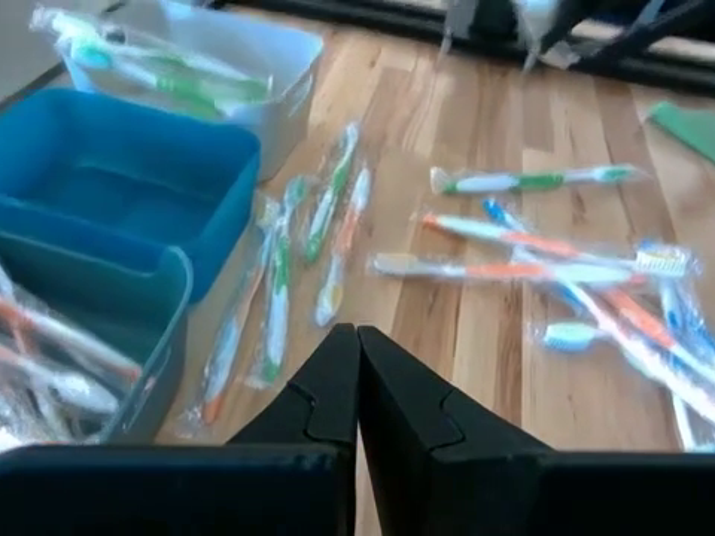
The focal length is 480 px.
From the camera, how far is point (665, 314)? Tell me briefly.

Roughly 34.7 cm.

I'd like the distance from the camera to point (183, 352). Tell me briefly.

Estimated at 26.4 cm.

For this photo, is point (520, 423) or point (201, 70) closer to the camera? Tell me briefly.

Point (520, 423), I think.

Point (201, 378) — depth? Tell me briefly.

Somewhere near 28.4 cm.

